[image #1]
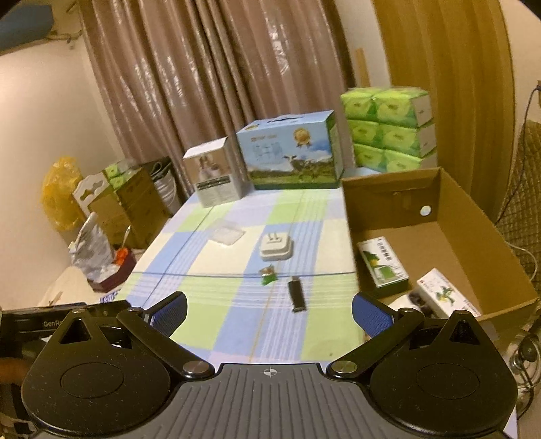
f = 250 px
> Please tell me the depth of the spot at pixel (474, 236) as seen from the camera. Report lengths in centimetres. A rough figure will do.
29
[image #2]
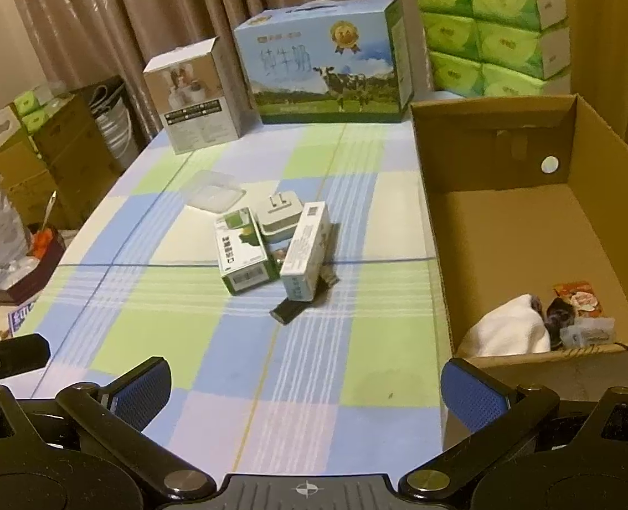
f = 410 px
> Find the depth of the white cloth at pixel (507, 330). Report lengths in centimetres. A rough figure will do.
28
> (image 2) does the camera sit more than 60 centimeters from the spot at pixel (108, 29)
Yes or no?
Yes.
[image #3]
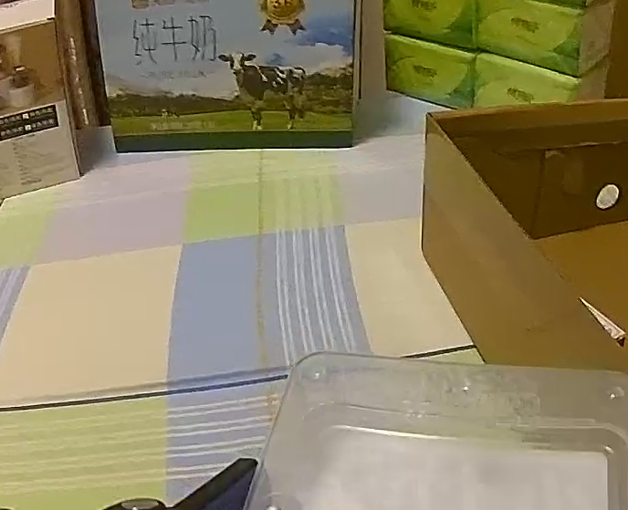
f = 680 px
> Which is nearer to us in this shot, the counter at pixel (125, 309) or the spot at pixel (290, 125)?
counter at pixel (125, 309)
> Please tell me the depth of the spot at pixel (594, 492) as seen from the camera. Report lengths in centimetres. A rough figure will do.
12
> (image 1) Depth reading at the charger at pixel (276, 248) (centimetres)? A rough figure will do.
50
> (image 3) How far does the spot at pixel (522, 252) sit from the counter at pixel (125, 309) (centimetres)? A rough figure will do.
31
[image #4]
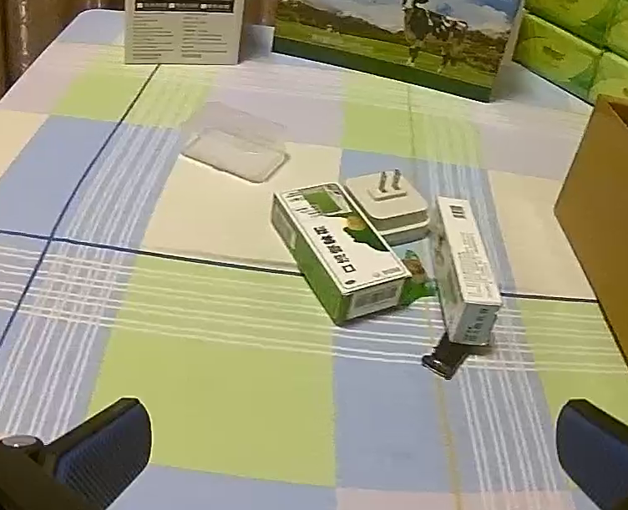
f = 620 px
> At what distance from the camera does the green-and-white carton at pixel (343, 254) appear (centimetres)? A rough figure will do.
43
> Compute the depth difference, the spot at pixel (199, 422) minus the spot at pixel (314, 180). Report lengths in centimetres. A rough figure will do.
-19
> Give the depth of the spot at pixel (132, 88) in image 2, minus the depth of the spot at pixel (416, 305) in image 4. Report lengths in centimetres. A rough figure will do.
110
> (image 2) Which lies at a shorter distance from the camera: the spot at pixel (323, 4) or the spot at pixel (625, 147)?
spot at pixel (625, 147)
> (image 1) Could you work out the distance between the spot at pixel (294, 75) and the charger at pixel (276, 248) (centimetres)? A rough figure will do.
120
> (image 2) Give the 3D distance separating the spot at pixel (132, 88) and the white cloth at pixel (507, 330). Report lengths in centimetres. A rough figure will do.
173
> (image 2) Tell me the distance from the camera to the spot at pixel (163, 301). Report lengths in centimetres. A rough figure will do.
47
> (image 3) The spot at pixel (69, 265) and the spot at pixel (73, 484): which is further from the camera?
spot at pixel (69, 265)
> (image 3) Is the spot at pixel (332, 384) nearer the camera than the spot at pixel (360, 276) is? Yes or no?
Yes.
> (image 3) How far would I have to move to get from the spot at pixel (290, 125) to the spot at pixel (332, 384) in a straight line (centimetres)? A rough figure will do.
58
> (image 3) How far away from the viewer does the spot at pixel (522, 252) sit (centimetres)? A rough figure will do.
35
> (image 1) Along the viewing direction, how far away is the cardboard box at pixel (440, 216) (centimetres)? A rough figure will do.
43
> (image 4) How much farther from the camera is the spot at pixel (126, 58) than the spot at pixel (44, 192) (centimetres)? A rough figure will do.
17
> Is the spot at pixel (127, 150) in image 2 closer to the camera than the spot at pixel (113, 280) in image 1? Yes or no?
No.
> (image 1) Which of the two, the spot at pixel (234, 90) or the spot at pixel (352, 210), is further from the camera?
spot at pixel (234, 90)
